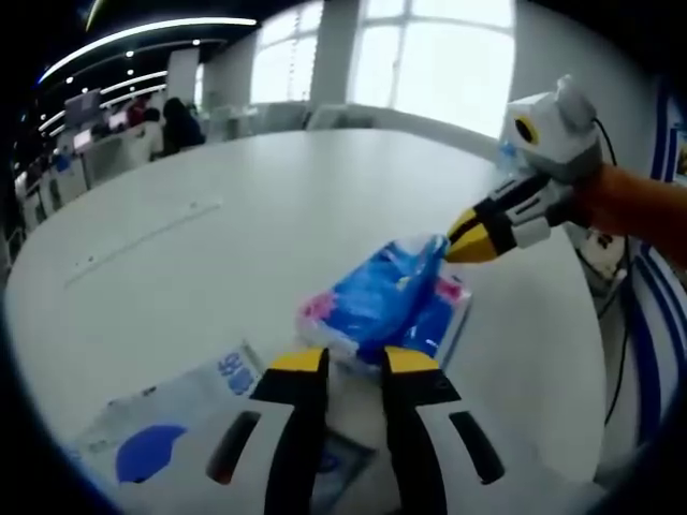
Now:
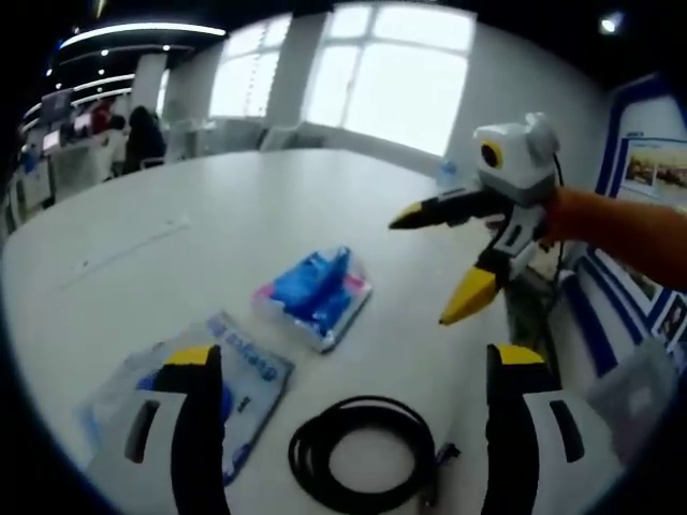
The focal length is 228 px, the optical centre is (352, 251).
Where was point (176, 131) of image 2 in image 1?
[216, 119]
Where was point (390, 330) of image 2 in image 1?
[498, 361]
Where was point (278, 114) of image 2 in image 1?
[323, 96]
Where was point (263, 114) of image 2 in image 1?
[307, 98]
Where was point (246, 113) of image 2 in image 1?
[289, 97]
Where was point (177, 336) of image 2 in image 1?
[176, 378]
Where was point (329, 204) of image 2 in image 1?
[394, 181]
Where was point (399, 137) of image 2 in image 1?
[452, 118]
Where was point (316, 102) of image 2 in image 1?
[361, 83]
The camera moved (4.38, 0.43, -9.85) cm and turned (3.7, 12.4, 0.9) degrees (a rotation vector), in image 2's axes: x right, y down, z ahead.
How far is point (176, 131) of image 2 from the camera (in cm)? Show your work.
Match in image 1: (216, 119)
Lens distortion: too large to triangulate
Depth ≈ 161.0 cm
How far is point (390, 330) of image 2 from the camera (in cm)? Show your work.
Match in image 1: (498, 361)
Lens distortion: too large to triangulate
Depth ≈ 26.0 cm
